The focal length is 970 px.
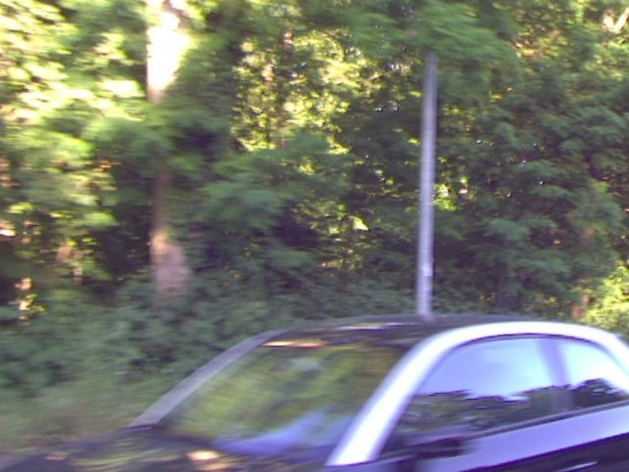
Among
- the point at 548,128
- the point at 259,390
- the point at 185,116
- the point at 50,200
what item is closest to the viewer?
the point at 259,390

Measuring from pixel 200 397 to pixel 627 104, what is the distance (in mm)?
13258

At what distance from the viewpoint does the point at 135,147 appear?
9.64 meters

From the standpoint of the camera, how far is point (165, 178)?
1077 centimetres

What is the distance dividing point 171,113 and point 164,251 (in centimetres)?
148

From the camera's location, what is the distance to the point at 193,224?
423 inches

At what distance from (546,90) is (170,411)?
12325 mm

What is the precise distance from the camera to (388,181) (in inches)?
705

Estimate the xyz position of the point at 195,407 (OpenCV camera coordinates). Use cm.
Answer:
(-50, 69, 406)

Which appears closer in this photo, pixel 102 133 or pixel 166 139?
pixel 102 133

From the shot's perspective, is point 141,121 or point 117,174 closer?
point 141,121

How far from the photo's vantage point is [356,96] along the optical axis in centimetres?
1747

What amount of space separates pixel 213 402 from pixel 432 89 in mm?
10404

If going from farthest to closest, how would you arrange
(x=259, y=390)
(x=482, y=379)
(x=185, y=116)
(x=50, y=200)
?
(x=185, y=116) → (x=50, y=200) → (x=482, y=379) → (x=259, y=390)

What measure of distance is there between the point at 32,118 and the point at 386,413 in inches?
287

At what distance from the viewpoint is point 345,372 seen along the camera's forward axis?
379 centimetres

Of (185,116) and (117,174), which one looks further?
(117,174)

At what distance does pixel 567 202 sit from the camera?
17525mm

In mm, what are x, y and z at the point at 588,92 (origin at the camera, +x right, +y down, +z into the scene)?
(4269, -2146, 15061)

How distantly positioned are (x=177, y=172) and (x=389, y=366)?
23.9 ft

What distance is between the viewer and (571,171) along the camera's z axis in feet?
53.6

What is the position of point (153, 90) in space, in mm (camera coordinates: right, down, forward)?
(-1769, -1538, 10893)

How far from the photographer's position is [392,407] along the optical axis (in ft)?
16.1
